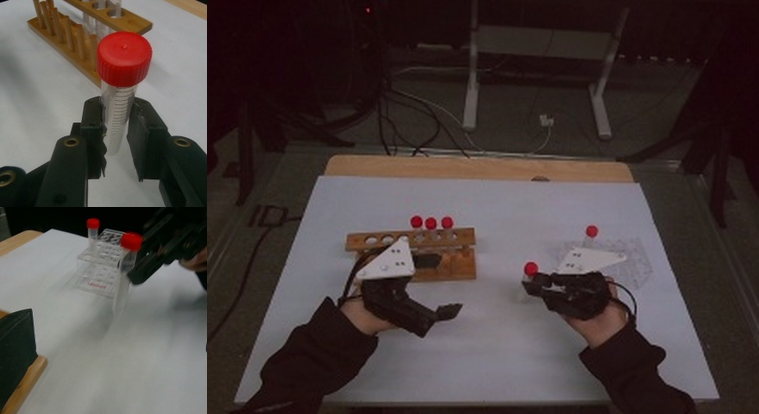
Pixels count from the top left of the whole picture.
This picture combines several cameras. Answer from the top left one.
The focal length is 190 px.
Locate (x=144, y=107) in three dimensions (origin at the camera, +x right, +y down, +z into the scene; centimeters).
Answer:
(1.9, 0.2, 8.7)

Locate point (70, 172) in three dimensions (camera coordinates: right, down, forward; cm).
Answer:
(-1.0, 2.0, 5.4)

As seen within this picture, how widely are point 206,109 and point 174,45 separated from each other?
0.139 m

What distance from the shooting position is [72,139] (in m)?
0.070

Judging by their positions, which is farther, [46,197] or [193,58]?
[193,58]

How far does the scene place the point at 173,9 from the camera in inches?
16.04

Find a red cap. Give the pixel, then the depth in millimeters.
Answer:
(124, 59), 56 millimeters

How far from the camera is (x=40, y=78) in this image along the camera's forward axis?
0.288 meters

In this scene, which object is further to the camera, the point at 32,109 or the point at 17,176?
the point at 32,109

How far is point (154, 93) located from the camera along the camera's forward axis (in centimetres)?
27.0

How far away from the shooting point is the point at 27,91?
272 mm

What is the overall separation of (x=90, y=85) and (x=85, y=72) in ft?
0.065

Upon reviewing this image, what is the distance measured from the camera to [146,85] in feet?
0.916

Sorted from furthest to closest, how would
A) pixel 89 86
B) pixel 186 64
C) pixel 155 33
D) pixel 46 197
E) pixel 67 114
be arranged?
pixel 155 33 → pixel 186 64 → pixel 89 86 → pixel 67 114 → pixel 46 197

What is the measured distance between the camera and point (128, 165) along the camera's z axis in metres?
0.209

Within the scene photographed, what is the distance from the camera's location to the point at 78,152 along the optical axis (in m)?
0.062

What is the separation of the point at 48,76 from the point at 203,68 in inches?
9.58

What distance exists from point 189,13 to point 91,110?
0.413 meters
